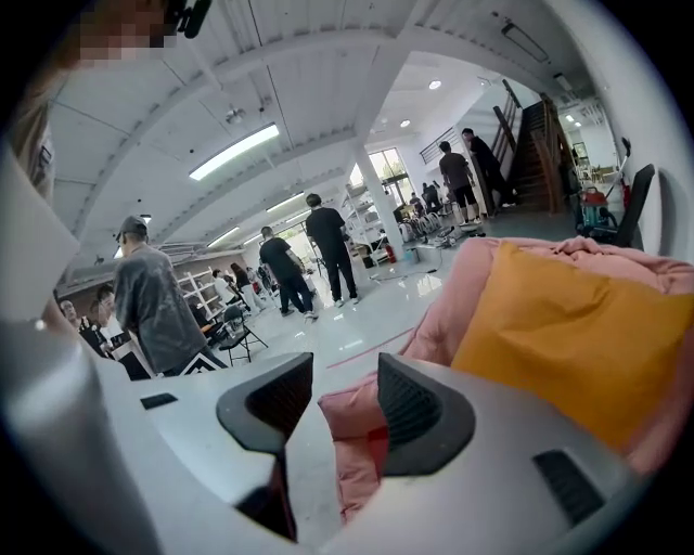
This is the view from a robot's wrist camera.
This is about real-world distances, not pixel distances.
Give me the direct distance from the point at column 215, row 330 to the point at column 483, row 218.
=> 6.42 m
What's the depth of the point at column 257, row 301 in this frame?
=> 4.23 m
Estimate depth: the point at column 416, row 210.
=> 5.14 m
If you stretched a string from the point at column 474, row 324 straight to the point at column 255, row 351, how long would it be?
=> 2.81 m
